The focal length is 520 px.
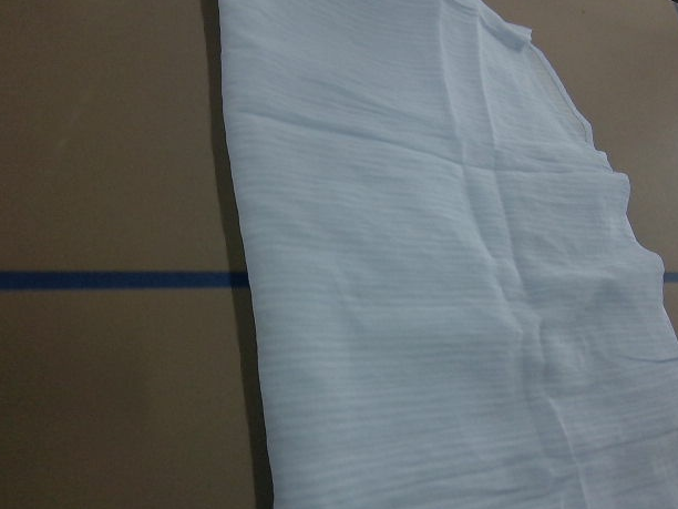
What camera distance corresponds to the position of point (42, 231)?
0.866 ft

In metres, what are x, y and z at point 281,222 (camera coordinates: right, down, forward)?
(-0.035, -0.020, 0.316)

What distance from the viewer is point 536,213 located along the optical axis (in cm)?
41.6

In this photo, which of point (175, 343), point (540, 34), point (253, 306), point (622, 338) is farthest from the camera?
point (540, 34)

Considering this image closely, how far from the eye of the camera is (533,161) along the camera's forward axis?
0.447 metres

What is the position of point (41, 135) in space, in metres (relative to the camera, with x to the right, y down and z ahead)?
(-0.163, -0.065, 0.282)

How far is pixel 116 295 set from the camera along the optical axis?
0.874ft

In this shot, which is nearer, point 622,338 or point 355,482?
point 355,482

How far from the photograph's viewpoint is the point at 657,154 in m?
0.540

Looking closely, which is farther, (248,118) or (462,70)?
(462,70)

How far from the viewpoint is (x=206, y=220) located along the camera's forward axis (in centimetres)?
30.4

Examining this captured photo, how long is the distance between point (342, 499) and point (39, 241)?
0.206 metres

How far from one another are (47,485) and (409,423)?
18.7 cm

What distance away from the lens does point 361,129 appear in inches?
14.90

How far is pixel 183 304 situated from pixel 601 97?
47.9cm

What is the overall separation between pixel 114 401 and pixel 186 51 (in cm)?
22.7

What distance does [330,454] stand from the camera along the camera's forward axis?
0.276m

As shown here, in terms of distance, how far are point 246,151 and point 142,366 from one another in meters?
0.145

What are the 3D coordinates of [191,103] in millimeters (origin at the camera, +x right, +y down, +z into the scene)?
(-94, -96, 330)

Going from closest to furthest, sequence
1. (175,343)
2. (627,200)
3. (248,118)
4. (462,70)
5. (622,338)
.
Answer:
1. (175,343)
2. (248,118)
3. (622,338)
4. (462,70)
5. (627,200)

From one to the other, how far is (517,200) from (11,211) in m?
0.346

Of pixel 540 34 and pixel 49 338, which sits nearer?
pixel 49 338

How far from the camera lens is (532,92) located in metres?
0.487
